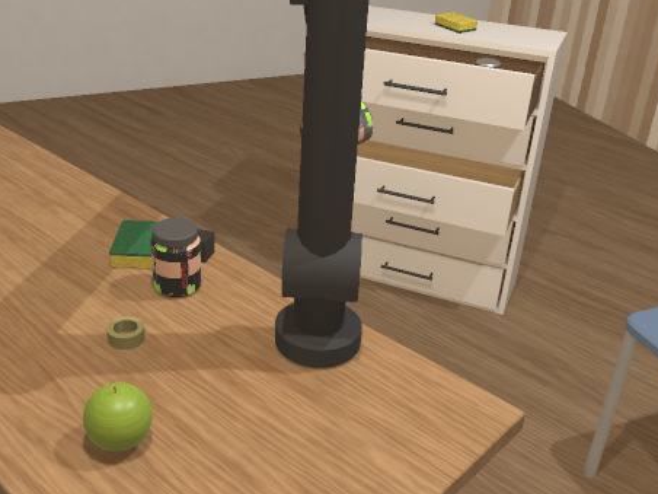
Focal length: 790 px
The estimated depth of the sponge at column 133, row 245 from the camera is 119.3cm.
Of point column 105, row 273 and point column 508, row 80, the one nearer the lens is point column 105, row 273.
Seen from the camera, point column 376, row 300 lies at a depth of 257.2cm.
Of the pair the jar at column 175, row 257 and point column 146, row 411, the one farther out is the jar at column 175, row 257.
The z-distance from the camera to point column 403, row 465 is 87.9cm.
Looking through the camera, point column 139, row 337 is about 102.3cm away.
